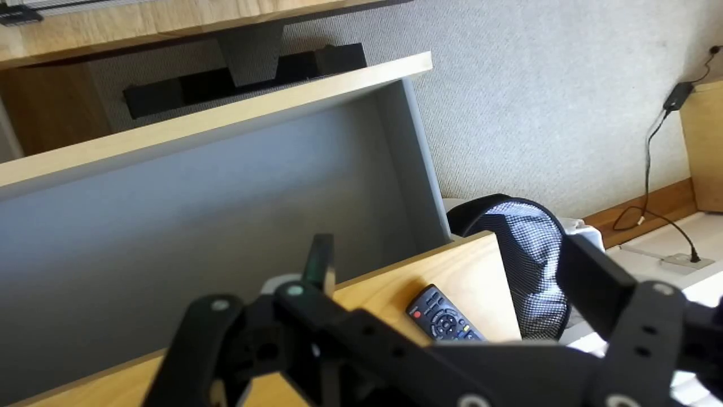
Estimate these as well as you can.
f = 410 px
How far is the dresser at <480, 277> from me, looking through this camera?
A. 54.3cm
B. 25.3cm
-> A.
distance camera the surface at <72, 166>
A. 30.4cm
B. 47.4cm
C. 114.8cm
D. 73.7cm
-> B.
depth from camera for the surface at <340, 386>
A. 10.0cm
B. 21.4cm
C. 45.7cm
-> A.
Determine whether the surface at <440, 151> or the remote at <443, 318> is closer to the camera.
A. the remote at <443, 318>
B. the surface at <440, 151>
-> A.
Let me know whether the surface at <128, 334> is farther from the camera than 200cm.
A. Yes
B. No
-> B.
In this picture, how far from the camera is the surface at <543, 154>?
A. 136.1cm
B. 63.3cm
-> A.
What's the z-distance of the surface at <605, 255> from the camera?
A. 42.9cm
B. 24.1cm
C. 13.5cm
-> C.
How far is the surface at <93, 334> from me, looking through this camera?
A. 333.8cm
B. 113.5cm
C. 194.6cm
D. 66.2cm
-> D.
